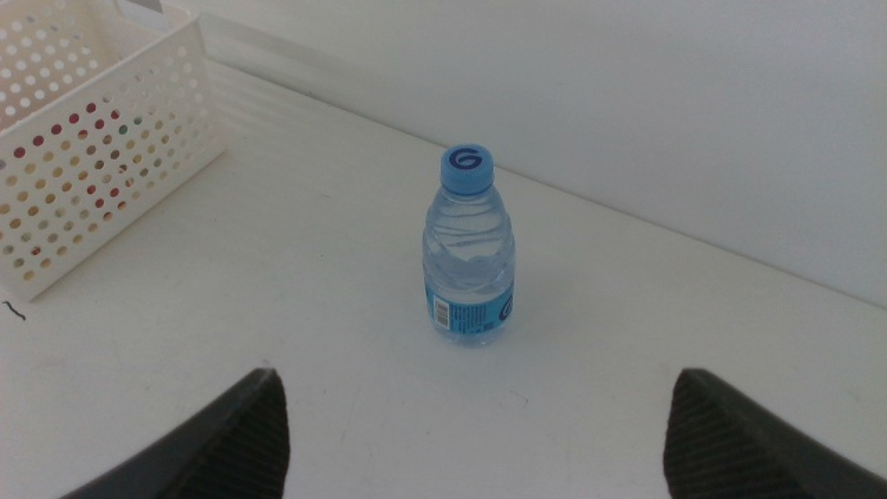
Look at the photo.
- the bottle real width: 61 millimetres
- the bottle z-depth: 394 millimetres
